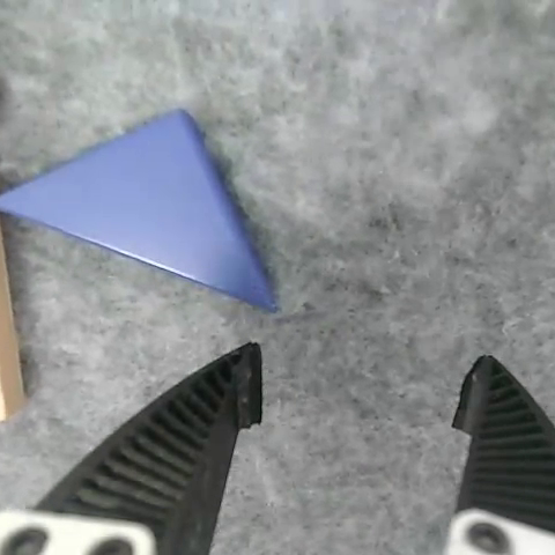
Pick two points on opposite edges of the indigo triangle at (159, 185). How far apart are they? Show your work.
Physical span ≈ 3.4 cm
Opposite edges: (133, 258), (187, 113)
Span in the image = √((187 − 133)² + (258 − 113)²) = 155 px
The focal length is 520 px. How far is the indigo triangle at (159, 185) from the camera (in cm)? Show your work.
Depth = focal length × physical span ÷ span in the image = 520 × 3.4 ÷ 155 = 11.4 cm
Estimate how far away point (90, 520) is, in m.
0.074
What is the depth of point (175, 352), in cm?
13.1
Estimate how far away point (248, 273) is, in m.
0.120
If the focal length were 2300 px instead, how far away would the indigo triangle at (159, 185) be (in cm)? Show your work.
Depth = focal length × physical span ÷ span in the image = 2300 × 3.4 ÷ 155 = 50.5 cm
